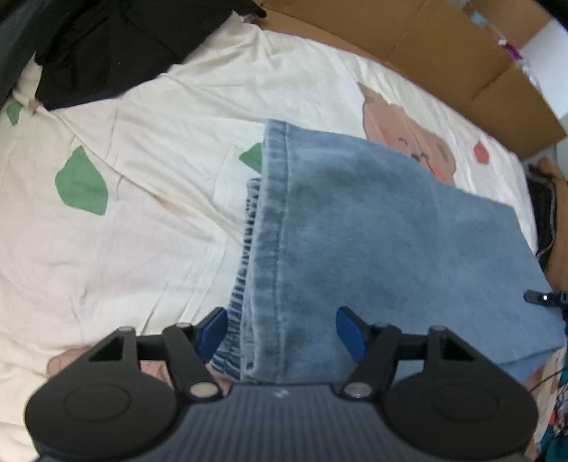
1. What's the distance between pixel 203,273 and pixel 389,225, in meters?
Taking depth into account, pixel 203,273 and pixel 389,225 are 0.171 m apart.
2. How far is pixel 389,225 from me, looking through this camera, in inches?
From the viewpoint of this photo, pixel 389,225 is 8.9 in away.
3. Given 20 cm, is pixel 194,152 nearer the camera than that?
no
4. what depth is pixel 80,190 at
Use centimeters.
Measured from the camera, pixel 80,190 is 19.4 cm away.
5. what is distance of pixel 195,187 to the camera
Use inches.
The camera sees pixel 195,187 at a depth of 9.0 in.
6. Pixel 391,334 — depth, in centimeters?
Pixel 391,334 lies at roughly 9.0 cm from the camera.
